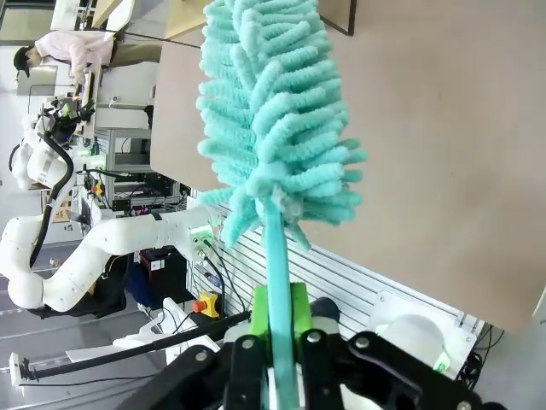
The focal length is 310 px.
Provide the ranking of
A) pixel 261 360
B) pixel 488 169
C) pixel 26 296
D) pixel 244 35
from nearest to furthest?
pixel 261 360 < pixel 244 35 < pixel 488 169 < pixel 26 296

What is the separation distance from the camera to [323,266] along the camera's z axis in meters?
0.697

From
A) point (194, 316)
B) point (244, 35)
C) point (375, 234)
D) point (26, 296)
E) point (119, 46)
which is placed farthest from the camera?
point (119, 46)

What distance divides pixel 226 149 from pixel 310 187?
0.041m

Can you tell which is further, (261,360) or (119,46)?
(119,46)

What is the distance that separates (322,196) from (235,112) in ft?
0.179

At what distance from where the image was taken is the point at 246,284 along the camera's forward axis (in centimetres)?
95.0

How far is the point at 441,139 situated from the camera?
40.9 cm

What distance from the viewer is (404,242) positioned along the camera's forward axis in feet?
1.577

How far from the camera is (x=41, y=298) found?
2.339ft

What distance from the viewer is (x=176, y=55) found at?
906 millimetres

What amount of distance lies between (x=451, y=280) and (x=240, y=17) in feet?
1.482

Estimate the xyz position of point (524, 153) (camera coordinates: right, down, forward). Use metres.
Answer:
(0.340, -0.081, 0.306)

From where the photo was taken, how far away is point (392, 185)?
0.491 m

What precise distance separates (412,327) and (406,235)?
17.8cm

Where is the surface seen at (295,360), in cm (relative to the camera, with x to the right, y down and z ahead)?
(1.1, 5.6, 11.1)

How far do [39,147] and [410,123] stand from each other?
1.054m

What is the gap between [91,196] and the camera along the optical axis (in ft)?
7.594

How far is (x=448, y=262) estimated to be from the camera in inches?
16.50

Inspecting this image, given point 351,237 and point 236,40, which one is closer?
point 236,40

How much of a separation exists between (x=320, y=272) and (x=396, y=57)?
48.2 centimetres

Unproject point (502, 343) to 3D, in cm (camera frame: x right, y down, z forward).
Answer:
(90.9, 50.1, 88.6)

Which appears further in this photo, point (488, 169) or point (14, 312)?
point (14, 312)
